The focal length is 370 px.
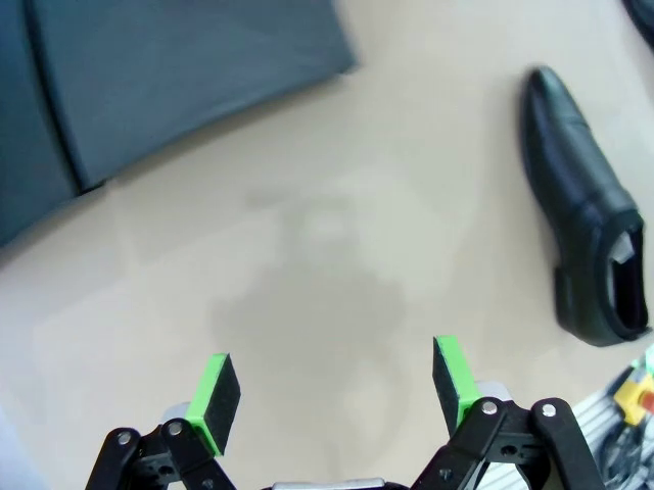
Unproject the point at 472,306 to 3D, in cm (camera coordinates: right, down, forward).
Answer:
(13.1, 5.0, 31.6)

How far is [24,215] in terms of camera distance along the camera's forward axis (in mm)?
220

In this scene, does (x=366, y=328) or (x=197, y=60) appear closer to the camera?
(x=197, y=60)

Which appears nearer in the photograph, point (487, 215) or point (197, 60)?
point (197, 60)

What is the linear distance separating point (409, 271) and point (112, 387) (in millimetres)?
296

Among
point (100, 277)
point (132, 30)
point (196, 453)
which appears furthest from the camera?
point (100, 277)

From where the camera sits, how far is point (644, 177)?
1.078 feet

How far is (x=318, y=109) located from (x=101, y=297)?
255mm

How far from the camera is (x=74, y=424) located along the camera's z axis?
0.29 metres

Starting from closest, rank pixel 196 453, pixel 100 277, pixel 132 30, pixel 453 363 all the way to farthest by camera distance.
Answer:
1. pixel 196 453
2. pixel 453 363
3. pixel 132 30
4. pixel 100 277

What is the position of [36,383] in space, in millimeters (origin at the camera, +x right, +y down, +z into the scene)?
(-310, 141, 287)

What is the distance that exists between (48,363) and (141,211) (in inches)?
7.62

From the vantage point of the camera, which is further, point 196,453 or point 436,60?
point 436,60

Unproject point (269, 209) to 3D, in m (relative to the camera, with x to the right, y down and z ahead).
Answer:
(-0.048, -0.034, 0.300)

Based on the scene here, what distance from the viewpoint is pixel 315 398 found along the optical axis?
1.013 ft

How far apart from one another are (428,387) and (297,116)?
10.48 inches

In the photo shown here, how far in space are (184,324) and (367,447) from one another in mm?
202

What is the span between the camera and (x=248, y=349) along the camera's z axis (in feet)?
0.99

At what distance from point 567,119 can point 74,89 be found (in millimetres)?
406

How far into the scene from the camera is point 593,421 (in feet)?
1.59

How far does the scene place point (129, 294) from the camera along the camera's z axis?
0.29m

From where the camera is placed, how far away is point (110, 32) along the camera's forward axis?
0.20 metres

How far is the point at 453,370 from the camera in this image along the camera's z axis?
111 mm
